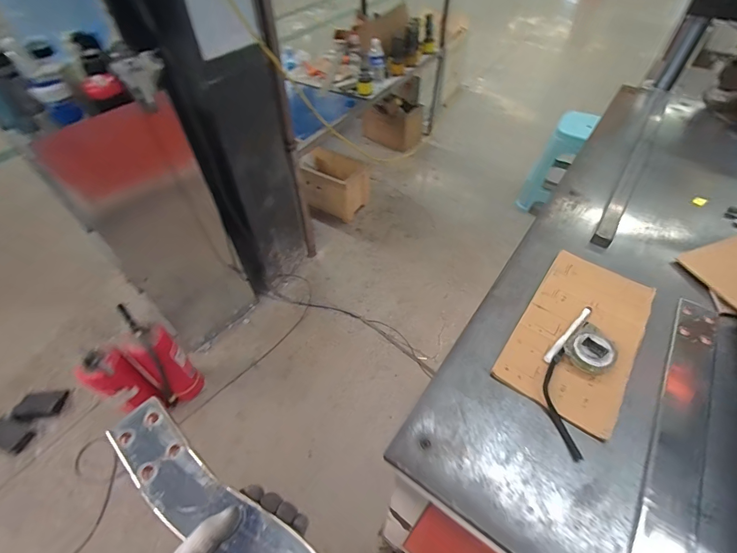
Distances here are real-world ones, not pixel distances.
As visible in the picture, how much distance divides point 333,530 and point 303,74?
2.171 metres

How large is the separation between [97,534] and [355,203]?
177.9 centimetres

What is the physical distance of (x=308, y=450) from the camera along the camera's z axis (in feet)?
4.363

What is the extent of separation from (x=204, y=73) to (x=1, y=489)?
1.546 m

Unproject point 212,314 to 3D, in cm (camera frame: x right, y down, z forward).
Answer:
(-70.1, 17.2, 165.0)

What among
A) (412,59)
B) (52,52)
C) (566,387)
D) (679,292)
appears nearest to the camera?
(566,387)

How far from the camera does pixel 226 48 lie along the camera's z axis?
3.587ft

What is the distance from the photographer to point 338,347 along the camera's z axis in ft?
5.314

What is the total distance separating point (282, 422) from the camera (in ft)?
4.561

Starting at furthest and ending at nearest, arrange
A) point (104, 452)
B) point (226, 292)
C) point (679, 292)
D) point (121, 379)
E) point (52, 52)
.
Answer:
point (226, 292)
point (104, 452)
point (121, 379)
point (52, 52)
point (679, 292)

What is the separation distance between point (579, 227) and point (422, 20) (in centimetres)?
207.1

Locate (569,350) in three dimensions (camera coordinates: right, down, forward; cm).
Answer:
(30.8, 11.5, 56.8)

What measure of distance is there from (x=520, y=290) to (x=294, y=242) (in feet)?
4.224

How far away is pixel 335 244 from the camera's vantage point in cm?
196.1

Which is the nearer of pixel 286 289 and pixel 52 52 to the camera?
pixel 52 52

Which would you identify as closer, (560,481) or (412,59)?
(560,481)

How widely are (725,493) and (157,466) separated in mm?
682

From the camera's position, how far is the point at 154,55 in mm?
1034

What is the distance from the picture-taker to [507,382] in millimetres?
551

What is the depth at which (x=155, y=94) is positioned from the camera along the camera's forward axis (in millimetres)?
1025

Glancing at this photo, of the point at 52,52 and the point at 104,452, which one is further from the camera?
the point at 104,452

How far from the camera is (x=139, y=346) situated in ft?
3.760

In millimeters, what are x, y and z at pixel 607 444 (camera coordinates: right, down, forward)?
(325, 228, 501)
